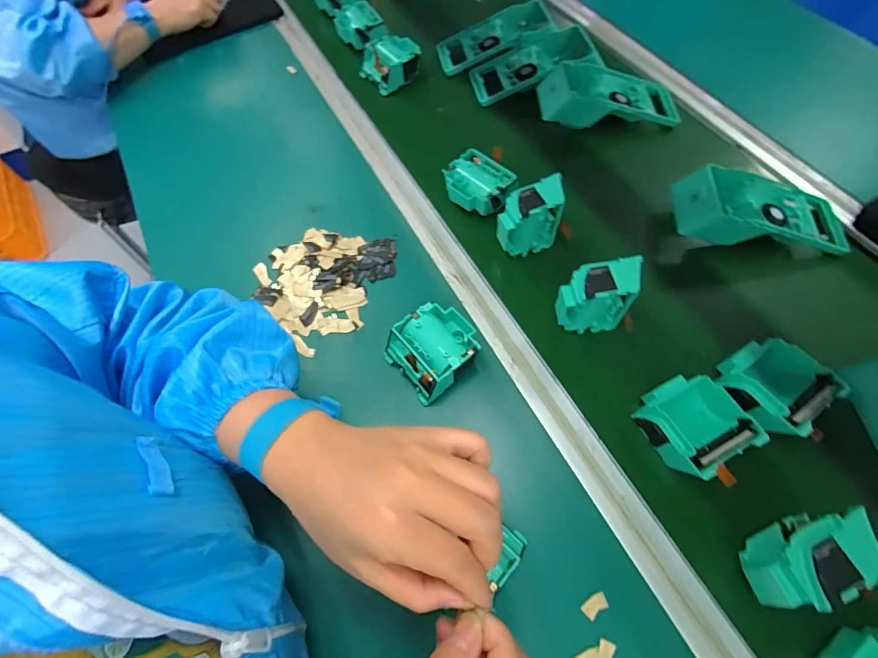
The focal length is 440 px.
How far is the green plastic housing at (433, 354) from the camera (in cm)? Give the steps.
Edges: (403, 374), (464, 317)
Real size ≈ 8.3 cm
Size in pixels = √((464 - 403)² + (374 - 317)²) = 83 px
Distance from the camera = focal length × real size / size in pixels = 440 × 8.3 / 83 = 44.0 cm
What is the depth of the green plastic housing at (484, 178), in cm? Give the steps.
Edges: (442, 170), (503, 207)
Real size ≈ 8.7 cm
Size in pixels = √((503 - 442)² + (207 - 170)²) = 71 px
Distance from the camera = focal length × real size / size in pixels = 440 × 8.7 / 71 = 53.9 cm
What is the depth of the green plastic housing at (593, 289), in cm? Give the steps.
Edges: (557, 293), (639, 293)
Real size ≈ 8.2 cm
Size in pixels = 639 - 557 = 82 px
Distance from the camera = focal length × real size / size in pixels = 440 × 8.2 / 82 = 44.0 cm
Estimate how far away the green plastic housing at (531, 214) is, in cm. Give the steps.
Edges: (560, 173), (509, 255)
Real size ≈ 10.7 cm
Size in pixels = √((560 - 509)² + (255 - 173)²) = 97 px
Distance from the camera = focal length × real size / size in pixels = 440 × 10.7 / 97 = 48.5 cm
